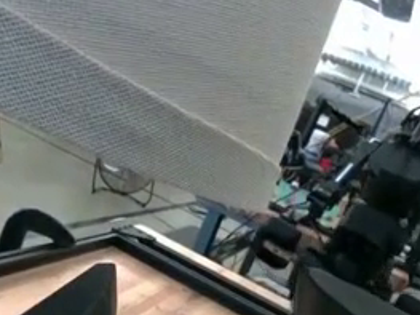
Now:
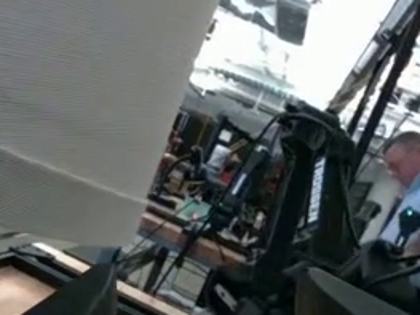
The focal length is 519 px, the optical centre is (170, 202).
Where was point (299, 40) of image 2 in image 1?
[406, 17]
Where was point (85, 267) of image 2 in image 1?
[184, 250]
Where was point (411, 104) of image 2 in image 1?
out of view
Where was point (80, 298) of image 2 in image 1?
on the gripper
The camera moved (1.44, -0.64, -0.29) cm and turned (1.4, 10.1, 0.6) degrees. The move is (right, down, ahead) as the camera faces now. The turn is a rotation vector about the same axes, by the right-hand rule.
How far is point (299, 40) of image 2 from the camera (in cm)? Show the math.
Same point in image 1: (406, 17)
Lens distortion: small
Corrected for the turn = (406, 17) rotated by (-1.4, -10.1, -0.6) degrees = (300, 40)
Shift in x = 300 - 299 = 1 px, too small to triangulate
Depth by eye ≈ 456.0 cm
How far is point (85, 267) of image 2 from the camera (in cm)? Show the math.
Same point in image 1: (184, 250)
Lens distortion: small
Corrected for the turn = (184, 250) rotated by (-1.4, -10.1, -0.6) degrees = (92, 264)
Shift in x = 92 - 85 = 7 px, too small to triangulate
Depth by eye ≈ 96.5 cm
